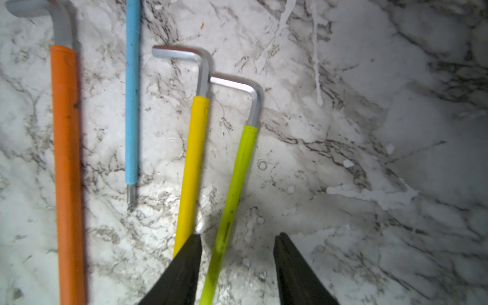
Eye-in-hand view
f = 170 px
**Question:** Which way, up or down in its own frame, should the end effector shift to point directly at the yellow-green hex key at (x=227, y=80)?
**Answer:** Up

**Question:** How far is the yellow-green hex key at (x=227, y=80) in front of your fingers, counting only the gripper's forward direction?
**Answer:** About 4.4 cm

